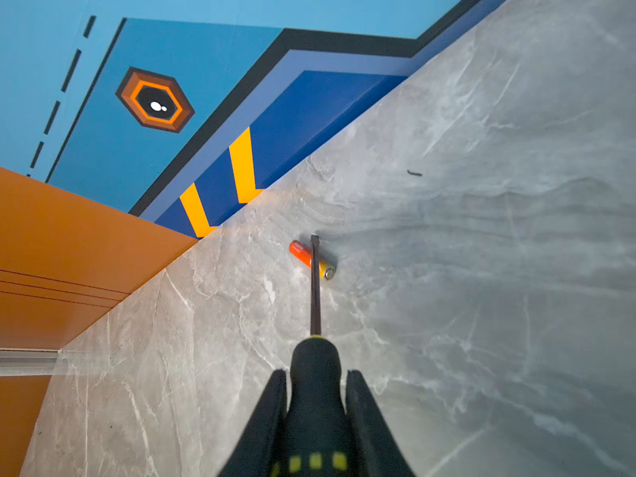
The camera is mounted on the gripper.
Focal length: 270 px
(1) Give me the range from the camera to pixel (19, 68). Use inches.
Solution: Roughly 6.3 inches
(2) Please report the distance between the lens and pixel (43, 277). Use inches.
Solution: Roughly 14.1 inches
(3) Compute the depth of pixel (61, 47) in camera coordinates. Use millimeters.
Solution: Roughly 154 millimeters
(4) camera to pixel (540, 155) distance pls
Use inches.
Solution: Roughly 4.8 inches
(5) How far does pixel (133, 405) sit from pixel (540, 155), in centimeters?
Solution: Roughly 41.8 centimeters
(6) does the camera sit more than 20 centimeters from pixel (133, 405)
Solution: Yep
